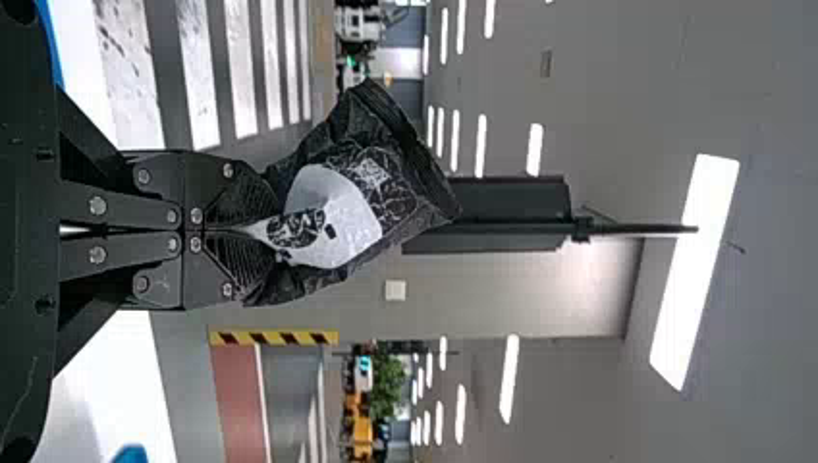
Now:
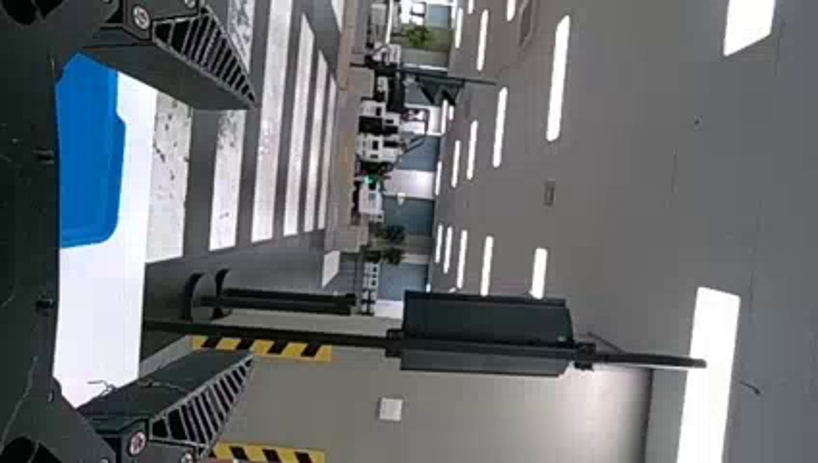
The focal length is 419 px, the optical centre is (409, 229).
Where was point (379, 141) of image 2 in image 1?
[358, 16]
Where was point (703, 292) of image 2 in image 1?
[701, 159]
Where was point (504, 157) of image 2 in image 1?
[497, 25]
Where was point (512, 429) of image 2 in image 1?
[510, 300]
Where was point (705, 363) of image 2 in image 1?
[696, 228]
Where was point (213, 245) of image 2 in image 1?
[197, 145]
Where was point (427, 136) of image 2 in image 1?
[411, 6]
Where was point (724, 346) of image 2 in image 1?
[717, 211]
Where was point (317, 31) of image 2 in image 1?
out of view
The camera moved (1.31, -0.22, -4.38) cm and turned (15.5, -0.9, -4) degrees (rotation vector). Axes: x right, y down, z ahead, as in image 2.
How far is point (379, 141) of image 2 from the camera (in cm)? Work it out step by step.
Same point in image 1: (358, 16)
Lens distortion: small
Without the rotation = (358, 16) rotated by (-15.5, 0.9, 4) degrees = (379, 142)
Parallax in y = 142 - 141 = 1 px, too small to triangulate
Depth by eye ~ 920.7 cm
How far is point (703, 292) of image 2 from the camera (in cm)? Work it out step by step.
Same point in image 1: (701, 159)
Lens distortion: small
Without the rotation = (701, 159) rotated by (-15.5, 0.9, 4) degrees = (711, 294)
Parallax in x = 711 - 703 = 8 px, too small to triangulate
Depth by eye ~ 208.8 cm
